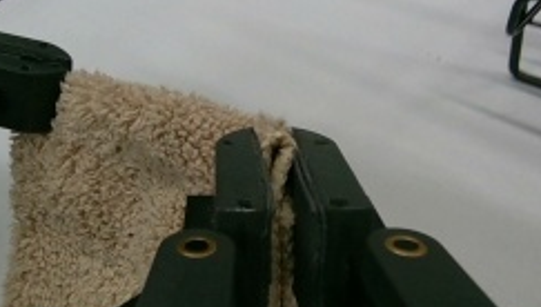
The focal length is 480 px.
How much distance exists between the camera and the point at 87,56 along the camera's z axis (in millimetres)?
332

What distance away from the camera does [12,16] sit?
0.402 metres

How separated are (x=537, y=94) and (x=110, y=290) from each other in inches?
7.84

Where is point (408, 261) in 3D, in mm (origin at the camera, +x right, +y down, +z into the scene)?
(18, 15, 68)

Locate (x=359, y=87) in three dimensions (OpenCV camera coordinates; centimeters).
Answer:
(4.5, -3.4, 25.3)

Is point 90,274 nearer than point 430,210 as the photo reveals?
Yes

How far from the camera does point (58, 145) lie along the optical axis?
15.3 cm

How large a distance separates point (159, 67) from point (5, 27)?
186 millimetres

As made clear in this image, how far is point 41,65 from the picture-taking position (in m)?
0.148

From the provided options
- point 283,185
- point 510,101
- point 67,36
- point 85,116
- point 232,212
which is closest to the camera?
point 232,212

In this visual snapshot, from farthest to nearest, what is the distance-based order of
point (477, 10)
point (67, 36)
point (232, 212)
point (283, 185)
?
point (67, 36) → point (477, 10) → point (283, 185) → point (232, 212)

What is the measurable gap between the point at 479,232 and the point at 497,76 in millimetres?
86

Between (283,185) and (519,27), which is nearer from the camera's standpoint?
(283,185)

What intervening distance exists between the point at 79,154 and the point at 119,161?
0.017 metres

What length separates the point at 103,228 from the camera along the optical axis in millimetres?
153

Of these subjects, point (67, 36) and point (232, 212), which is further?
point (67, 36)

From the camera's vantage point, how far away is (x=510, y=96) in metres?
0.229

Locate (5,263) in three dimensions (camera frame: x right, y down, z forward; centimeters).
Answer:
(-13.2, 5.5, 23.0)

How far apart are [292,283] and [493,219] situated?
0.128 metres

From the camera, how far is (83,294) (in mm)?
159

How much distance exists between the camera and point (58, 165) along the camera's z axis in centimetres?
15.5

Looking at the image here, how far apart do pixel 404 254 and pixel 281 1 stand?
275 millimetres

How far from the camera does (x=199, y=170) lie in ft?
0.415
